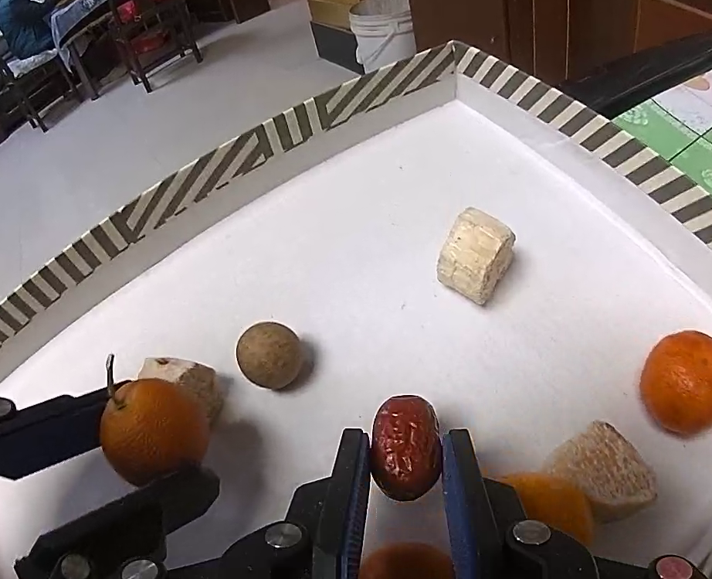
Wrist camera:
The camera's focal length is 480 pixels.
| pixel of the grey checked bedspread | Can't see any grey checked bedspread |
| the red date range from camera (mm) | 113 |
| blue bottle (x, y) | Blue bottle not visible |
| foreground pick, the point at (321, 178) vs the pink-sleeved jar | Not in view |
